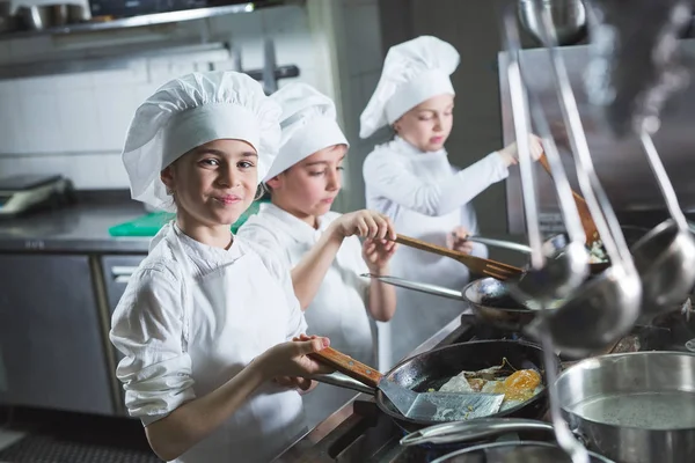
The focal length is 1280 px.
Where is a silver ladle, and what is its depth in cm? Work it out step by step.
Pixel: (571, 256)
Edge pixels: (509, 10), (560, 298)
Apparent size = sqrt((560 - 509)**2 + (298 - 10)**2) = 292 px
Actual size ~ 37.3 cm
Distance = focal length * actual size / apparent size = 1280 * 37.3 / 292 = 163.5 cm
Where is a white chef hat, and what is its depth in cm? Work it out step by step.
Pixel: (197, 126)
Edge pixels: (123, 160), (266, 96)
Apparent size = sqrt((266 - 123)**2 + (160 - 96)**2) = 157 px
Actual size ~ 27.8 cm
Distance = focal length * actual size / apparent size = 1280 * 27.8 / 157 = 226.6 cm
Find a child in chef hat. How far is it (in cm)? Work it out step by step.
Pixel: (324, 236)
Edge pixels: (292, 83), (352, 394)
Apparent size = sqrt((352 - 292)**2 + (394 - 83)**2) = 317 px
Actual size ~ 67.7 cm
Distance = focal length * actual size / apparent size = 1280 * 67.7 / 317 = 273.4 cm
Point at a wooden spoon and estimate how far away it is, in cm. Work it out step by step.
Pixel: (465, 259)
Edge pixels: (396, 237), (519, 274)
Apparent size = sqrt((519 - 396)**2 + (274 - 237)**2) = 128 px
Actual size ~ 25.3 cm
Distance = focal length * actual size / apparent size = 1280 * 25.3 / 128 = 253.0 cm
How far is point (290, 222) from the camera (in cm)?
275.4
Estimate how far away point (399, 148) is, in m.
3.272
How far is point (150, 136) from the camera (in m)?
2.268
